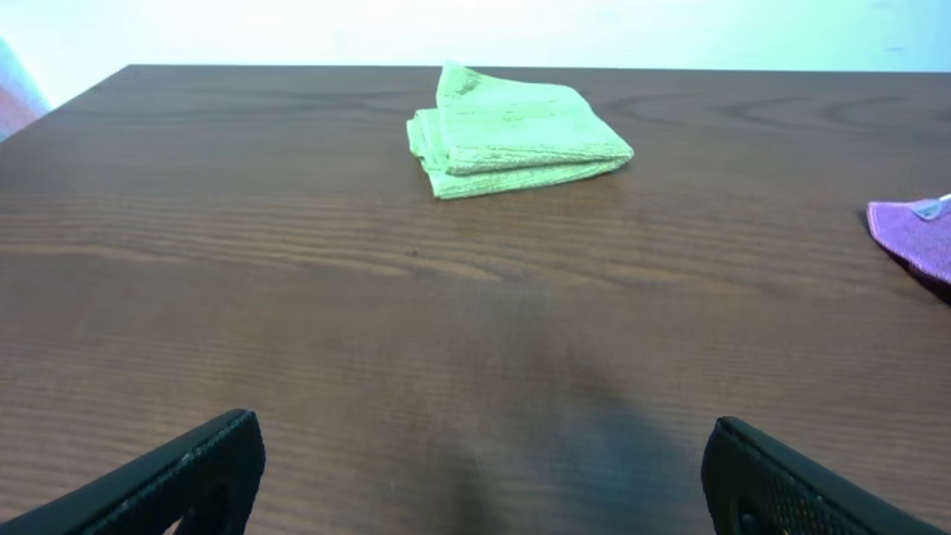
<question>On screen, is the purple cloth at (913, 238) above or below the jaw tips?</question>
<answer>above</answer>
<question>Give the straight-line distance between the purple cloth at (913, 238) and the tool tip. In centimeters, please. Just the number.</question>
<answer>37.3</answer>
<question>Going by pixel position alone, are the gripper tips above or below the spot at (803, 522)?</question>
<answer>above</answer>
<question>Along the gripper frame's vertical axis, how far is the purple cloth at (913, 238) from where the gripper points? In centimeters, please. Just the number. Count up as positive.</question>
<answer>-5.1</answer>
